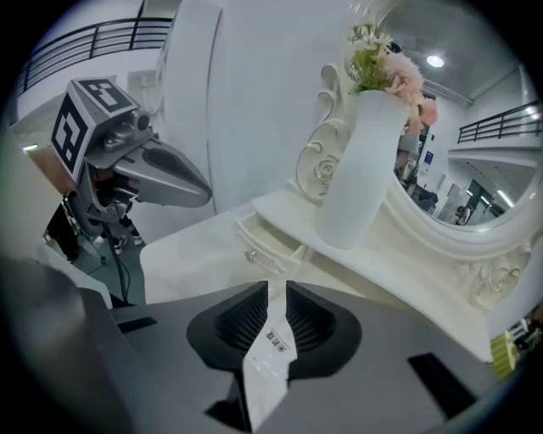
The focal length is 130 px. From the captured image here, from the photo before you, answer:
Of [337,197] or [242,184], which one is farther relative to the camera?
[242,184]

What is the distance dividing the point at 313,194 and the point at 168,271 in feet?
1.261

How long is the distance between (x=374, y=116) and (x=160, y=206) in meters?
1.027

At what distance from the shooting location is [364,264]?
0.601ft

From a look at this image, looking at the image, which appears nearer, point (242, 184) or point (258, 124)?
point (258, 124)

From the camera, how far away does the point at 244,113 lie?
41.5cm

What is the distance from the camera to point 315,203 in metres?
0.320

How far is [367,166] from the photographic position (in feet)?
0.464

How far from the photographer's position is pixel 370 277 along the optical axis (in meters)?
0.169

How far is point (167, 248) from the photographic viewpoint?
266mm

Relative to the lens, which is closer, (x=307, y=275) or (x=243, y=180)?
(x=307, y=275)

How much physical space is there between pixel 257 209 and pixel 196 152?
0.724 meters

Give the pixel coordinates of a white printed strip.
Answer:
(269,348)

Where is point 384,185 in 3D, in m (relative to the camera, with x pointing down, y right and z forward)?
(-0.047, 0.153, 0.142)

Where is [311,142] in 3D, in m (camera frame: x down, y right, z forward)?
(-0.178, 0.088, 0.266)

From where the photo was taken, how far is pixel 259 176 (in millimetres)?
495

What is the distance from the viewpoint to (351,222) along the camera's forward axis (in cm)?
18.0

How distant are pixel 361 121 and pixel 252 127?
407mm
